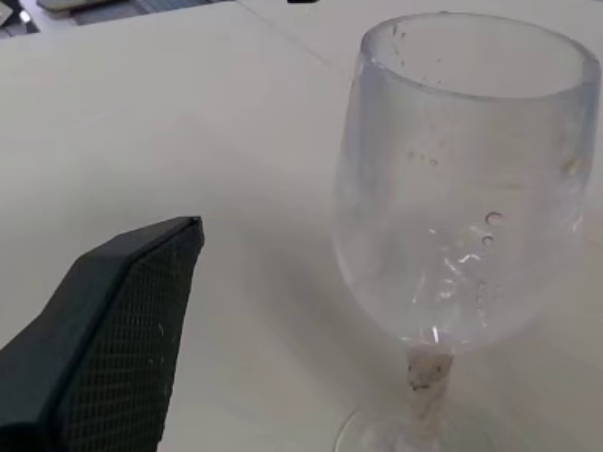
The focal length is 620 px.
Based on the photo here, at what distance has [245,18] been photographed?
0.65m

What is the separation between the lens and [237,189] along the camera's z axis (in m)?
0.40

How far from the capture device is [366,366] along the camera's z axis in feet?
0.94

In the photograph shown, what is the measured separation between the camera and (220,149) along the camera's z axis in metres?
0.44

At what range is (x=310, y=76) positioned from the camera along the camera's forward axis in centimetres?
53.5

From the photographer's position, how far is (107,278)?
0.249ft

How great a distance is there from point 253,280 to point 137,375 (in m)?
0.26

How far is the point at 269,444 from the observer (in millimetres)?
258

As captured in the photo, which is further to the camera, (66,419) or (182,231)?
(182,231)

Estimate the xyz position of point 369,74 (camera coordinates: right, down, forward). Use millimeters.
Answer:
(18, -40, 161)

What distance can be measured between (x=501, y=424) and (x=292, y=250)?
144 mm

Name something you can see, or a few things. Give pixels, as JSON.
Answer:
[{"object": "glass", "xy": [465, 178]}]

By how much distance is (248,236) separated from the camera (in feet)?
1.18

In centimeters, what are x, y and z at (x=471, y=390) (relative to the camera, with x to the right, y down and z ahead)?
(7.5, 7.2, 27.2)

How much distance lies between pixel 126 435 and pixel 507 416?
0.731 feet

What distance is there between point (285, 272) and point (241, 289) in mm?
25
